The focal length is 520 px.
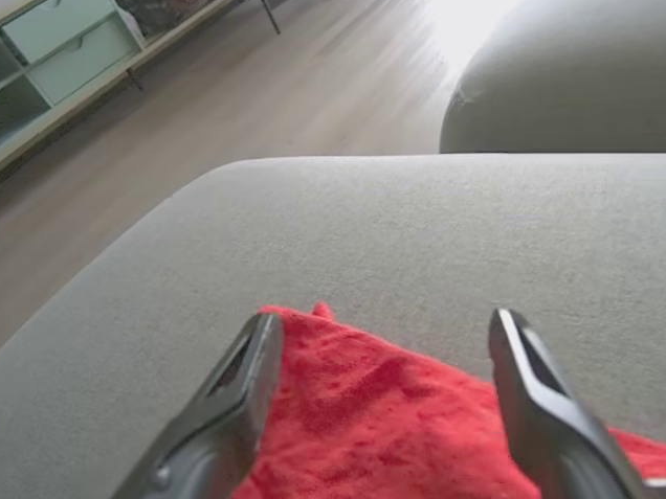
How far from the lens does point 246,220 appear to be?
43.1 cm

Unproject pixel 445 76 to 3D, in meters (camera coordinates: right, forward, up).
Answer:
(0.291, 1.294, 0.444)

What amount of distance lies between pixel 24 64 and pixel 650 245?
2.290 metres

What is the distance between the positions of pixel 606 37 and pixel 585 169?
0.217 m

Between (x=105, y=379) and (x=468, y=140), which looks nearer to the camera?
(x=105, y=379)

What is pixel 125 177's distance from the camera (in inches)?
66.77

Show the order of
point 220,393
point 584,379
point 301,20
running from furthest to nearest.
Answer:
point 301,20 → point 584,379 → point 220,393

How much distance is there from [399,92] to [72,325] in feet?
3.604

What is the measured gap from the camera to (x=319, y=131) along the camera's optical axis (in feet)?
4.470

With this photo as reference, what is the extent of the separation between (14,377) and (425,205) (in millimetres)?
334

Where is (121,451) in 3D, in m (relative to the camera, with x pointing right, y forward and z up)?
(-0.114, 0.291, -0.110)

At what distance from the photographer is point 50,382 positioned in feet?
1.230

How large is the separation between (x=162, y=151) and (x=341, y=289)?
155.7cm

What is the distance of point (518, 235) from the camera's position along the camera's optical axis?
0.939 ft

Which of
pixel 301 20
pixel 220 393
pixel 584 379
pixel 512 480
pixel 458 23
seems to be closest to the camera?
pixel 220 393

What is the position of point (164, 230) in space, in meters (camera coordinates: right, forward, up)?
(-0.152, 0.484, 0.018)

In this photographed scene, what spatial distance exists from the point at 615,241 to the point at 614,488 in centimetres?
22.0

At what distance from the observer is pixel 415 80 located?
1.354 meters

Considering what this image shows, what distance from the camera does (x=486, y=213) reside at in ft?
1.026

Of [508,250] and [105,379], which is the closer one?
[508,250]

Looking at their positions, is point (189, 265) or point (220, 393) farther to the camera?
point (189, 265)

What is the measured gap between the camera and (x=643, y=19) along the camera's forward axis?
43.3 cm

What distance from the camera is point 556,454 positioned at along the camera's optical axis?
7.3 centimetres
